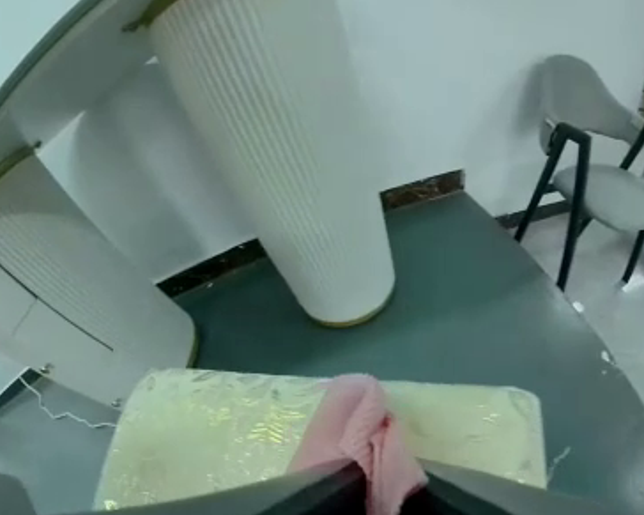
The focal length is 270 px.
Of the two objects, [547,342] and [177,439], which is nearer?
[177,439]

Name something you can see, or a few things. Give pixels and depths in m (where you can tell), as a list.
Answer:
- pink cloth [351,432]
- cushioned seat [191,429]: 0.163 m

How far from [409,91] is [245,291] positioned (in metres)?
0.860

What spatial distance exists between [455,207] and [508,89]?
484mm

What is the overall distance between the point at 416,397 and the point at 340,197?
15.66 inches

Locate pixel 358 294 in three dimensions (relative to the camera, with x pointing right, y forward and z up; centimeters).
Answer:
(8.6, 63.1, -8.7)

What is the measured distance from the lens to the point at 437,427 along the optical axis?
10.9 cm

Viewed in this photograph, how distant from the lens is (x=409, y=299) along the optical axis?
0.694m

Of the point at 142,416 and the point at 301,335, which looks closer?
the point at 142,416

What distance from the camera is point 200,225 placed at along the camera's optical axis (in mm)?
975

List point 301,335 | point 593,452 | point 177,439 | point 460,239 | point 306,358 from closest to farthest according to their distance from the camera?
point 177,439, point 593,452, point 306,358, point 301,335, point 460,239

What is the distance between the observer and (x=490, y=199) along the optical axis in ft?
3.439

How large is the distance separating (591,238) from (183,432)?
1.671 metres

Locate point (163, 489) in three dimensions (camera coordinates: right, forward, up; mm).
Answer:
(-123, 136, -151)

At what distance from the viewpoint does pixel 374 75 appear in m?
0.744

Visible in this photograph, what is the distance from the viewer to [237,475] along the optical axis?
0.417ft

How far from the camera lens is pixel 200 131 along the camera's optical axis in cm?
42.9

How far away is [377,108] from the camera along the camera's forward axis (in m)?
0.807
